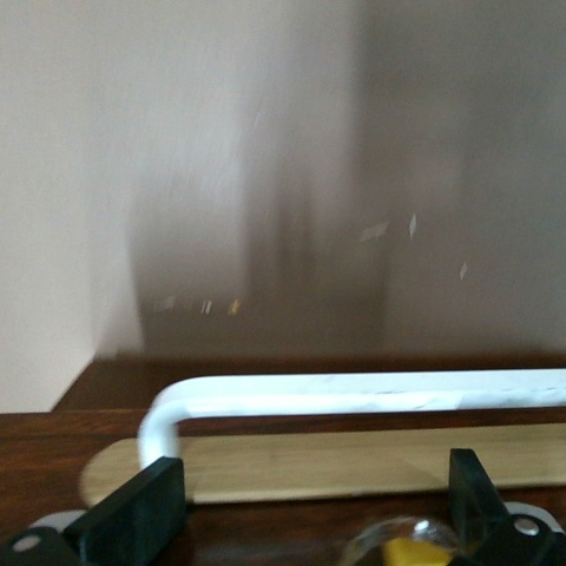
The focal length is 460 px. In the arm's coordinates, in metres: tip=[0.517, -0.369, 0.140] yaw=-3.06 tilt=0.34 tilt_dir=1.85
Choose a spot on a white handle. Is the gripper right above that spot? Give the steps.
White handle: pixel (320, 394)
Where the gripper would land: (314, 460)
Error right in the image ≈ 0.003 m
Error up in the image ≈ 0.036 m
Image right, in the arm's axes = (cos(yaw), sin(yaw)) = (cos(-3.06), sin(-3.06)) = (-0.997, -0.082)
Image up, in the arm's axes = (-sin(yaw), cos(yaw)) = (0.082, -0.997)
Move = error right × image right + error up × image up = 0.003 × (-0.997, -0.082) + 0.036 × (0.082, -0.997) = (0.000, -0.036) m
Target = tip + move = (0.517, -0.369) + (0.000, -0.036) = (0.517, -0.405) m
Length of the move = √(0.000² + (-0.036)²) = 0.036 m
Lined up (within 0.02 m)? 0.036 ≥ 0.02, so no
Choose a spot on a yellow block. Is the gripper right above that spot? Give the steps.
Yellow block: pixel (422, 548)
Where the gripper would land: (314, 460)
Error right in the image ≈ 0.032 m
Error up in the image ≈ -0.010 m
Image right, in the arm's axes = (cos(yaw), sin(yaw)) = (cos(-3.06), sin(-3.06)) = (-0.997, -0.082)
Image up, in the arm's axes = (-sin(yaw), cos(yaw)) = (0.082, -0.997)
Move = error right × image right + error up × image up = 0.032 × (-0.997, -0.082) + (-0.010) × (0.082, -0.997) = (-0.033, 0.007) m
Target = tip + move = (0.517, -0.369) + (-0.033, 0.007) = (0.484, -0.362) m
Length of the move = √((-0.033)² + 0.007²) = 0.034 m
Lined up (within 0.02 m)? 0.034 ≥ 0.02, so no
